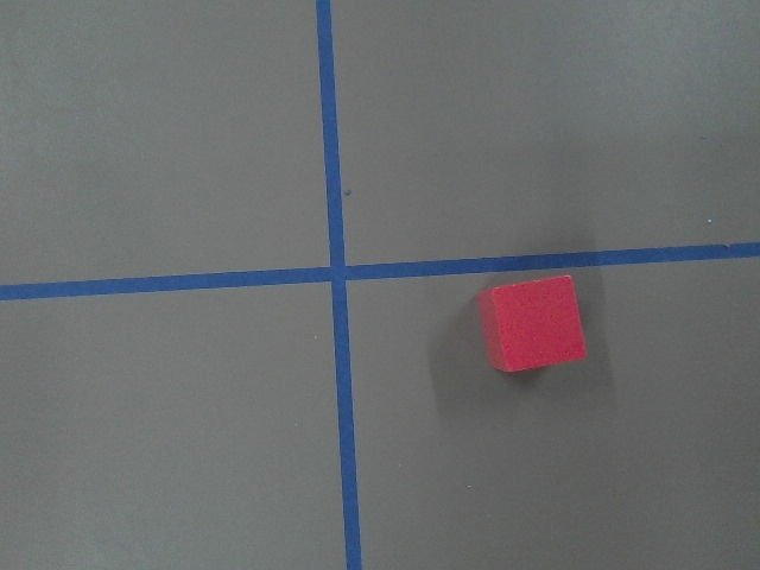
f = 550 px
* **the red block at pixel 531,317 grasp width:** 60 mm
